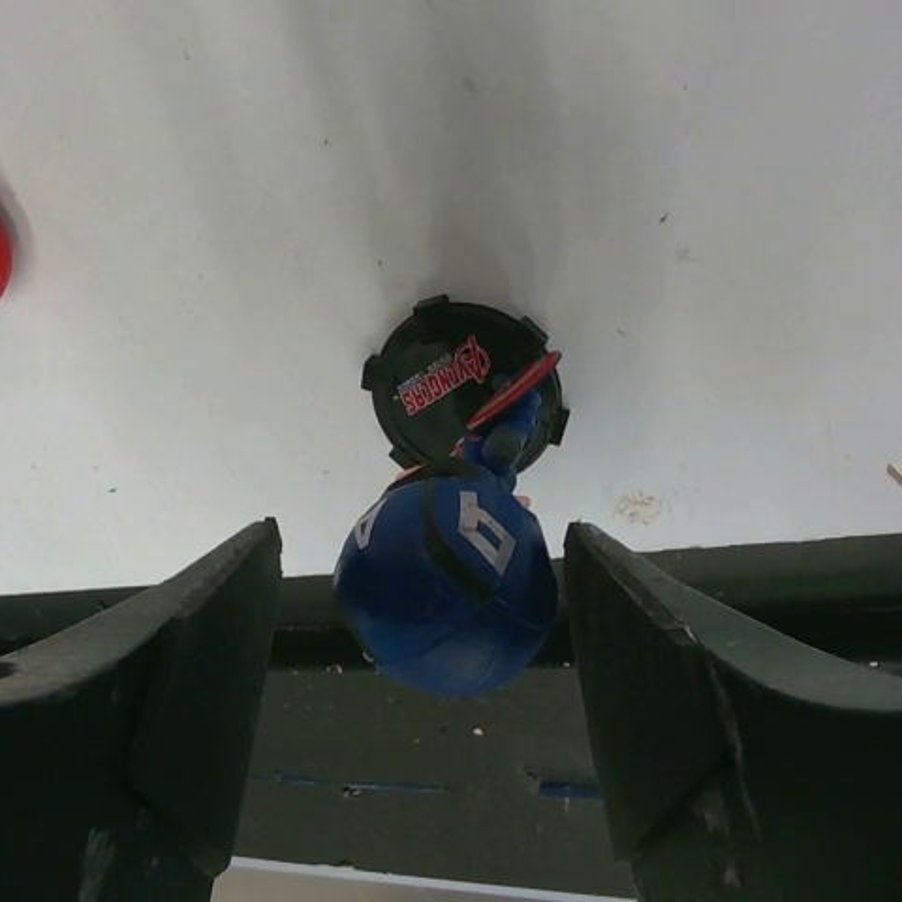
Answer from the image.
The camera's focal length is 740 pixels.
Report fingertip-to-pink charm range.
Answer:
I can't tell, because I don't see any pink charm.
